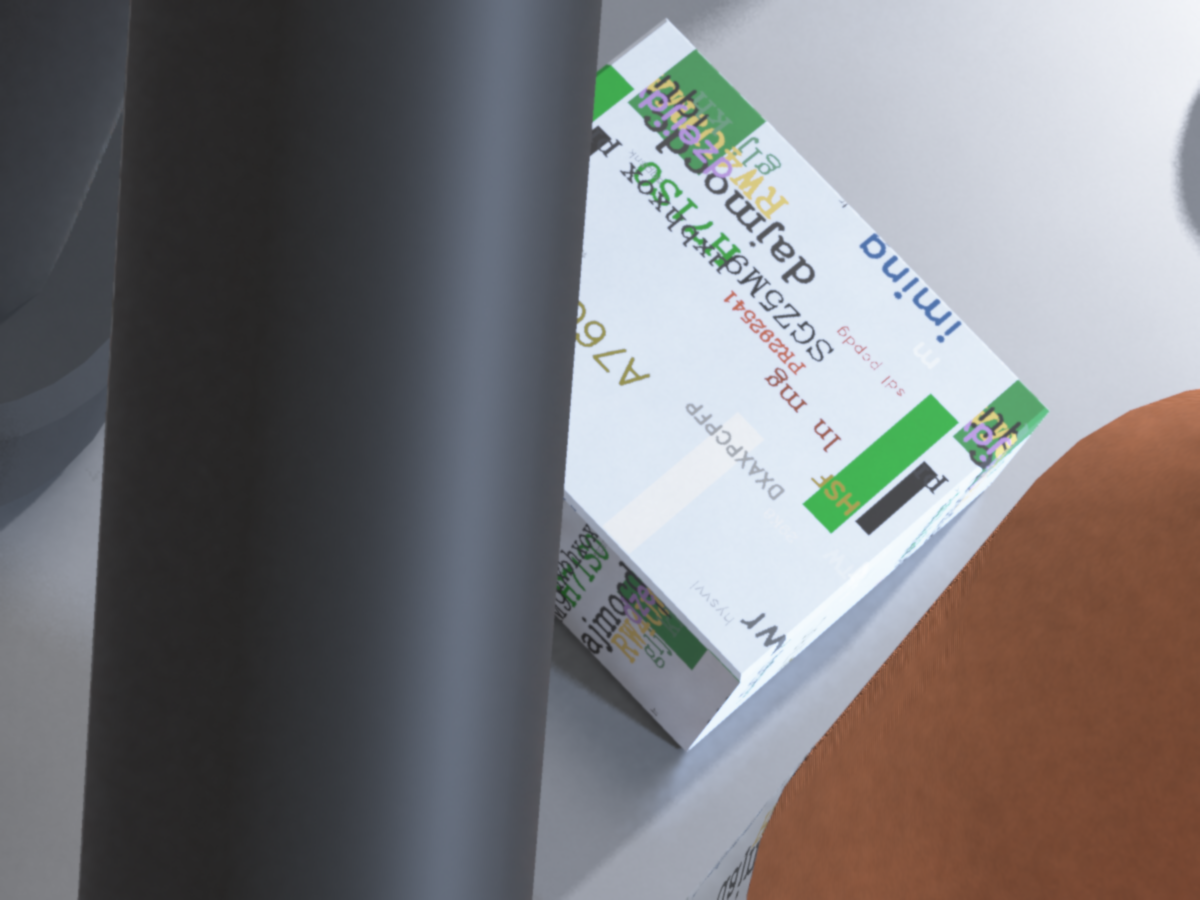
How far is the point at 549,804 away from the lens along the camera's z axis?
815 millimetres

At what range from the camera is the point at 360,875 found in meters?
0.518

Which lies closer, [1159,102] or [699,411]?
[699,411]

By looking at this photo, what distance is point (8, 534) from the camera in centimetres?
80.9

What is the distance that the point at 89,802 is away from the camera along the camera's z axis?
53.1cm

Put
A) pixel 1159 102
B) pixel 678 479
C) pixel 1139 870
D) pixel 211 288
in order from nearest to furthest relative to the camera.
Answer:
pixel 211 288
pixel 1139 870
pixel 678 479
pixel 1159 102

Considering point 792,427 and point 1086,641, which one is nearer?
point 1086,641

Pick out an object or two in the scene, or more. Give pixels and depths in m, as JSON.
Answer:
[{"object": "box", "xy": [747, 397], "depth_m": 0.821}]

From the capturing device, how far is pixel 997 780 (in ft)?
1.863

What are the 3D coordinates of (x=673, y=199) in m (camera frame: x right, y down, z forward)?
(0.011, -0.039, 0.833)

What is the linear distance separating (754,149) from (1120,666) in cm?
29.2

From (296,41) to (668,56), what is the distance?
347mm

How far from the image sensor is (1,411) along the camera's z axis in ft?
2.557

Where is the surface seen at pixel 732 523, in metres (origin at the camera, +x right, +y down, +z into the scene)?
(0.020, 0.011, 0.811)

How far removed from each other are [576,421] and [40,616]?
0.086 metres

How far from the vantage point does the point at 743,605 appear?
80.5cm

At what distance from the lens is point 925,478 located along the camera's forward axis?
32.43 inches

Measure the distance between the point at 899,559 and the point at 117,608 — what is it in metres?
0.332
